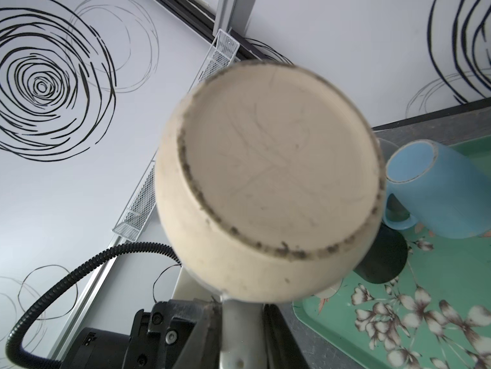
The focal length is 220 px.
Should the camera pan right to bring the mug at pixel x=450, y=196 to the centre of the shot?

Yes.

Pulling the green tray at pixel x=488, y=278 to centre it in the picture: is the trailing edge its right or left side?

Right.

